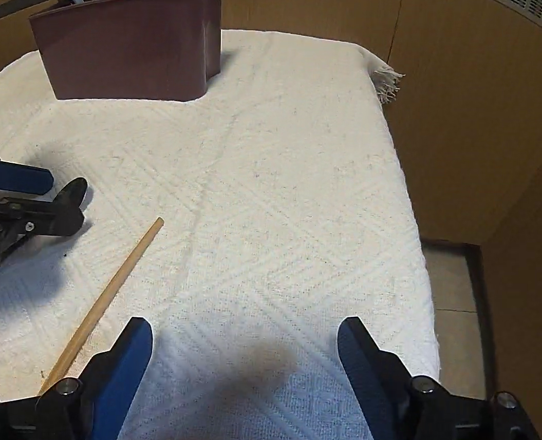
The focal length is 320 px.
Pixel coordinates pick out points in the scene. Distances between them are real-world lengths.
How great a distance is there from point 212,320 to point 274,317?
0.030m

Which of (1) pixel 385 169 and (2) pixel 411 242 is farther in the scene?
(1) pixel 385 169

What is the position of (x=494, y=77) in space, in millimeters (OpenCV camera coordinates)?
(376, -241, 390)

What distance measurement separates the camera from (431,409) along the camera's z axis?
0.193ft

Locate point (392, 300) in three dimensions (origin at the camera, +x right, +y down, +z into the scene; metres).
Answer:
(0.065, 0.042, 0.156)

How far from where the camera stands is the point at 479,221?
652 mm

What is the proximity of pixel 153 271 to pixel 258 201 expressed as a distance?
0.075 meters

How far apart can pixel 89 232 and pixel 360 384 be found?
16.6 centimetres

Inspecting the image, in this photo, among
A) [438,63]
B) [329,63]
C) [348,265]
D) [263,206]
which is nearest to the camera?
[348,265]

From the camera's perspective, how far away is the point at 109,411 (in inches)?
2.46

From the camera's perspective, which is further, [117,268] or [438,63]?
[438,63]

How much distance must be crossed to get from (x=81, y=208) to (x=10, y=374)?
0.115 m

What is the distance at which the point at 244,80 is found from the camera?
292 millimetres

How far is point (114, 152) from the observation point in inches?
8.48

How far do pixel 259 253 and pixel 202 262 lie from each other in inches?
1.21

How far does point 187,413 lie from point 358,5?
19.15 inches

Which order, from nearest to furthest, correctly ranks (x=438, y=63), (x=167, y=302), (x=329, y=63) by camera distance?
(x=167, y=302)
(x=329, y=63)
(x=438, y=63)

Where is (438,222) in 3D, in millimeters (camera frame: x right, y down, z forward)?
(401, 1, 682)

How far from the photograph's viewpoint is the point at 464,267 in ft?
2.610

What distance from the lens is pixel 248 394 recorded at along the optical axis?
0.401ft

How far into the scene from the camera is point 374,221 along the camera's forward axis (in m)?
0.190

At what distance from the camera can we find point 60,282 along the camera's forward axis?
0.145 meters

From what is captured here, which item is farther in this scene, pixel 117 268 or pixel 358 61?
pixel 358 61
